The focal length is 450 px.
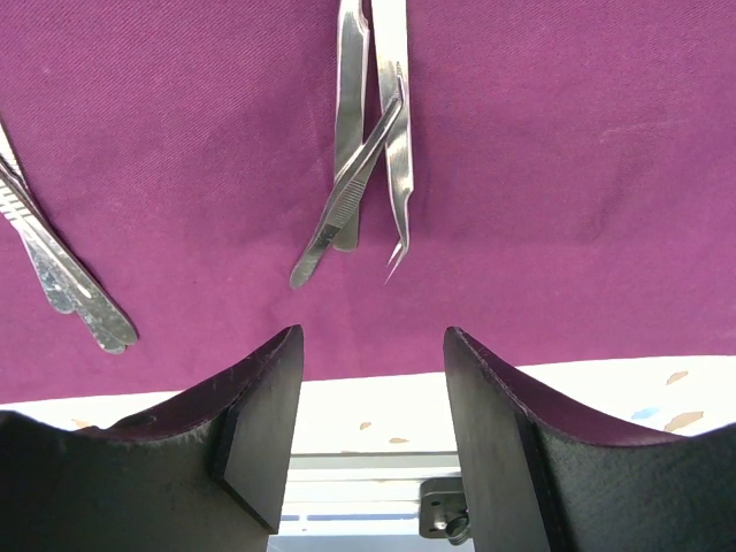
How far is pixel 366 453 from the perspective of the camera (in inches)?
10.98

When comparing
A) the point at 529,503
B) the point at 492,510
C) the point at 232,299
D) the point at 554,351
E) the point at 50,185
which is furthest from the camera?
the point at 554,351

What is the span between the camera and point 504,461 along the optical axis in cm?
8.0

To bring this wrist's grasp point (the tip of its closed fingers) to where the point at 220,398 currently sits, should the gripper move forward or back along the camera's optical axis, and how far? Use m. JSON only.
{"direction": "back", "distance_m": 0.063}

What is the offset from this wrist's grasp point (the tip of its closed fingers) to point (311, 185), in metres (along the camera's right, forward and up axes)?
(-0.022, 0.013, 0.053)

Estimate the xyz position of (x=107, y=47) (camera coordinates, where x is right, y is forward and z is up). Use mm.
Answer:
(-81, 134, 71)

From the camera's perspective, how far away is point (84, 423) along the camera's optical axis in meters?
0.258

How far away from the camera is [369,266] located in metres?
0.185

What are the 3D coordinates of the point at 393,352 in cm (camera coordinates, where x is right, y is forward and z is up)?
(0.8, 21.8, -3.3)

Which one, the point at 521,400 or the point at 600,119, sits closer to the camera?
the point at 521,400

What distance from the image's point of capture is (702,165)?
0.513 ft

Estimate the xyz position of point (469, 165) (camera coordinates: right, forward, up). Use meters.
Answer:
(0.032, 0.157, 0.041)

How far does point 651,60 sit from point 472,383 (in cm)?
11.3

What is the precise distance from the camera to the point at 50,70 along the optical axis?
138 mm

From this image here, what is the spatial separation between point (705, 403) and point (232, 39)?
0.285 meters

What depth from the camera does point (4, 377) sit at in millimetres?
231

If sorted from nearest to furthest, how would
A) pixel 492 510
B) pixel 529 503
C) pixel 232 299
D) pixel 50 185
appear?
pixel 529 503 → pixel 492 510 → pixel 50 185 → pixel 232 299

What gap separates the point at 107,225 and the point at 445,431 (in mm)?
203

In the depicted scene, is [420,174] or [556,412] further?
[420,174]

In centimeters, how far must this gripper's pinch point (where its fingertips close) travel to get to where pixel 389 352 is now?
7.1

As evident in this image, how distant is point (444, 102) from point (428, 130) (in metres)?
0.010

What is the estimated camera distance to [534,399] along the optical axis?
86mm

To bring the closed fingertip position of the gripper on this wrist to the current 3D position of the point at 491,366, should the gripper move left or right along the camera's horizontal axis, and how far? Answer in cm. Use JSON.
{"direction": "right", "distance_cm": 2.8}

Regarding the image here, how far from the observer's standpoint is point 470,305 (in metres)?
0.199

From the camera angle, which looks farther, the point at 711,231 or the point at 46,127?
the point at 711,231

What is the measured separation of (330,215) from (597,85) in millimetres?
96

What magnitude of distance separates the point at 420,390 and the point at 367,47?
167mm
